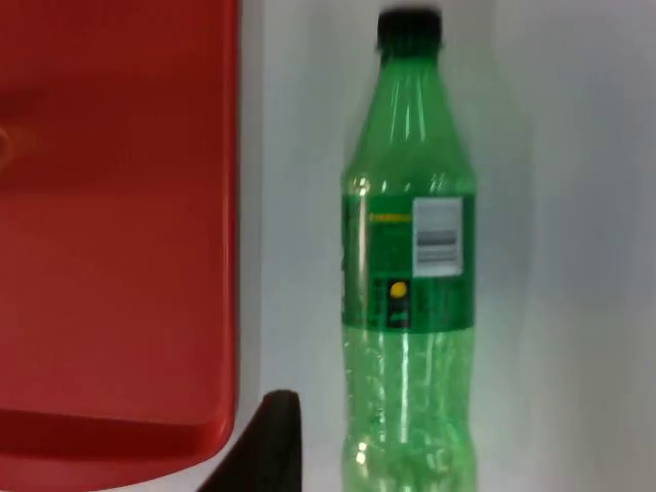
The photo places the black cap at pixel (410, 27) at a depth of 293 millimeters.
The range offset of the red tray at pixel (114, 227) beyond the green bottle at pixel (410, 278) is 89 millimeters.
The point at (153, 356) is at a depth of 359 millimeters.
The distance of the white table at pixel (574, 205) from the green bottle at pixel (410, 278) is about 101 millimeters.
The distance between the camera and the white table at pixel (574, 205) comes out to 311 millimeters.
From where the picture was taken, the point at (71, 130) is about 365 millimeters away.
